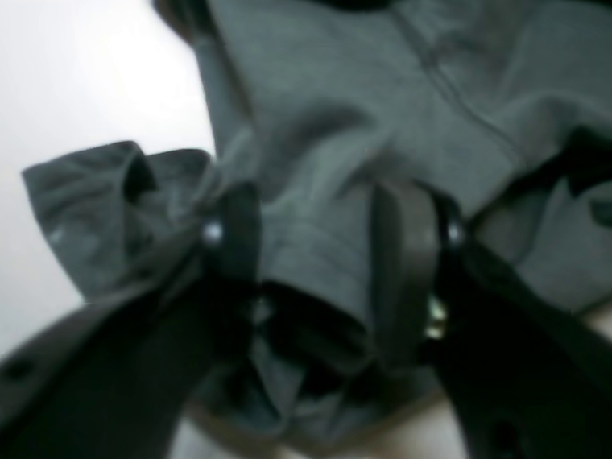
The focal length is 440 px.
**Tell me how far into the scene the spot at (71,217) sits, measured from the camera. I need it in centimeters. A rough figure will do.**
Around 13 centimeters.

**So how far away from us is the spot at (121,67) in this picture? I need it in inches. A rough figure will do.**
It's about 6 inches away.

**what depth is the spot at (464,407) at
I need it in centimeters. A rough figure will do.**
It's 9 centimeters away.

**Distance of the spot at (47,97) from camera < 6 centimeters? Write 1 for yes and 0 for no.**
0

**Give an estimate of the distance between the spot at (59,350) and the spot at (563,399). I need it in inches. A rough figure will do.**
It's about 3 inches.

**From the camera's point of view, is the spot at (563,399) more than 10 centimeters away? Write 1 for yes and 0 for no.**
0

